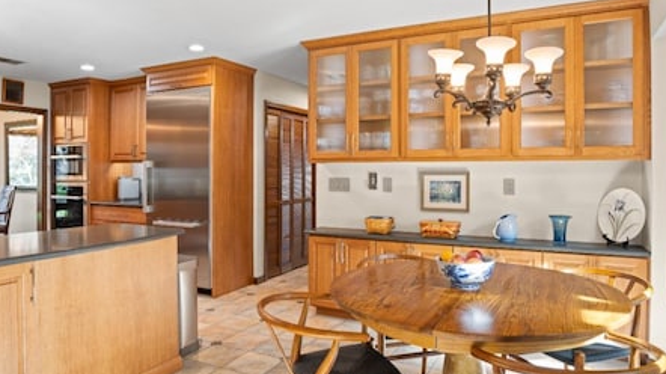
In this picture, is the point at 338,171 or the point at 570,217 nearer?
the point at 570,217

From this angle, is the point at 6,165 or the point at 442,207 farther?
the point at 6,165

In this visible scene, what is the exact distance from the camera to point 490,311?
1.78m

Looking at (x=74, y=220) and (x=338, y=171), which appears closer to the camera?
(x=338, y=171)

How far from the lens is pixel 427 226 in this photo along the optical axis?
3.81 metres

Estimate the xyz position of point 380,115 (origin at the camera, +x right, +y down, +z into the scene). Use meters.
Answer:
(0.41, -0.62, 3.92)

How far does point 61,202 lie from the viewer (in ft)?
19.5

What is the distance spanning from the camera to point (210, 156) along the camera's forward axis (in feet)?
15.3

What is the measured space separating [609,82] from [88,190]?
558 cm

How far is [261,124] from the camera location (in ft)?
17.5

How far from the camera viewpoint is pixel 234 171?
4939 millimetres

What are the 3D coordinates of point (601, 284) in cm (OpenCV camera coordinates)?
(130, 47, 225)

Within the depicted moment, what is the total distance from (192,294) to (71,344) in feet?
3.13

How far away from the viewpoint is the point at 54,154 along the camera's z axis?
597 cm

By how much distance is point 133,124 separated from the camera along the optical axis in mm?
5743

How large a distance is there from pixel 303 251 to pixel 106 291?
3881 mm

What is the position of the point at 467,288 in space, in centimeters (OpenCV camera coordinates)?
(61, 46, 209)

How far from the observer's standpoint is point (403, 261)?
283 cm

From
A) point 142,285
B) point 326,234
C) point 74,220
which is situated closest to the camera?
point 142,285

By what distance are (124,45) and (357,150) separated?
239 centimetres

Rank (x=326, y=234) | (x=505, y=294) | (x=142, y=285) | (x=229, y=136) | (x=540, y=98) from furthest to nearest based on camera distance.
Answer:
(x=229, y=136), (x=326, y=234), (x=540, y=98), (x=142, y=285), (x=505, y=294)

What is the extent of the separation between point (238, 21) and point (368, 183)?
184cm

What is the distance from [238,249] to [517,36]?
134 inches
